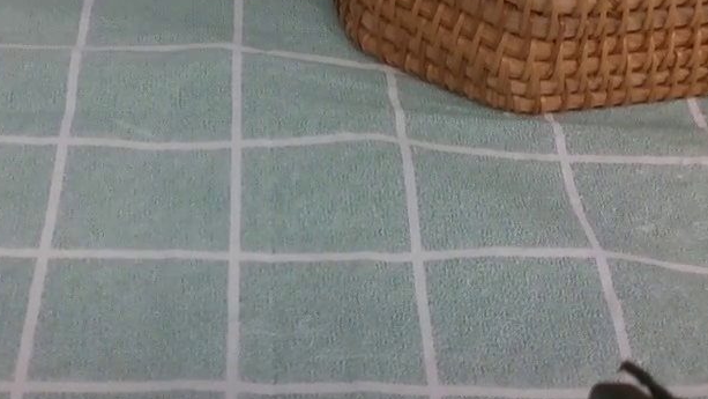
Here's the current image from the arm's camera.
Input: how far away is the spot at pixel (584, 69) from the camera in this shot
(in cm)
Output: 30.8 cm.
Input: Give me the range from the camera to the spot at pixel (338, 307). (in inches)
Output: 10.1 in.
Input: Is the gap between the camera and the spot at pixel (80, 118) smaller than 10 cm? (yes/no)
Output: No.
